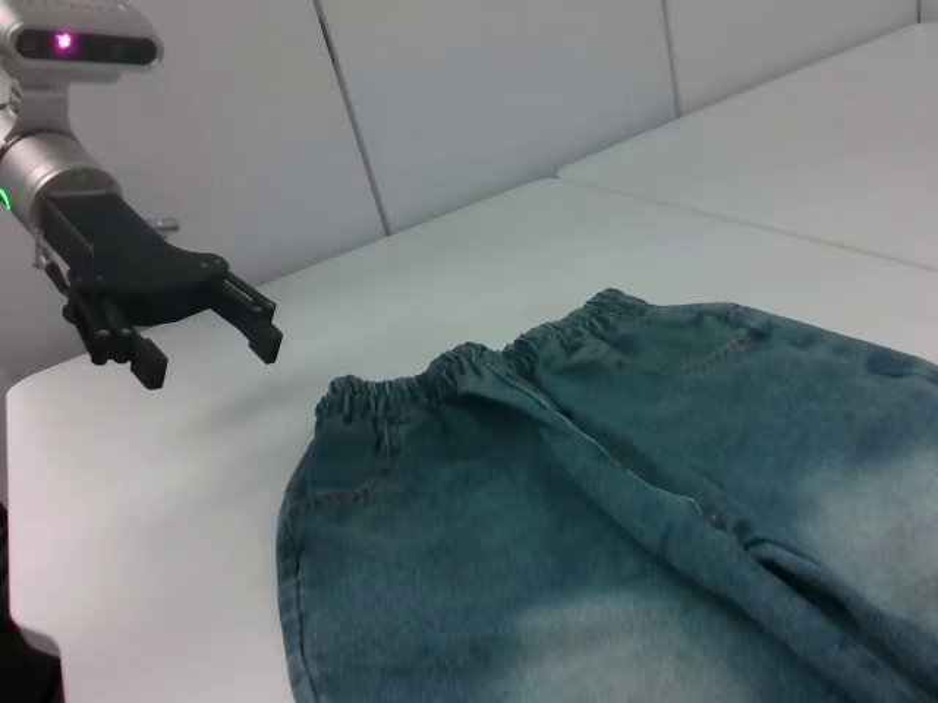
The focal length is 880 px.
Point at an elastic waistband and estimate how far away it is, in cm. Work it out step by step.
Pixel: (353, 399)
Endpoints: (317, 415), (649, 305)
Apparent size = sqrt((649 - 317)^2 + (415 - 305)^2) = 350 px
Real size: about 24.7 cm
Distance = focal length * real size / apparent size = 880 * 24.7 / 350 = 62.1 cm
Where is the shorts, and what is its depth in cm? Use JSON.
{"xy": [642, 504], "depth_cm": 43.7}
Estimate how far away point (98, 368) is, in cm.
82.0
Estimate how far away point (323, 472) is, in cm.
55.1
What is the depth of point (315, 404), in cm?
64.0
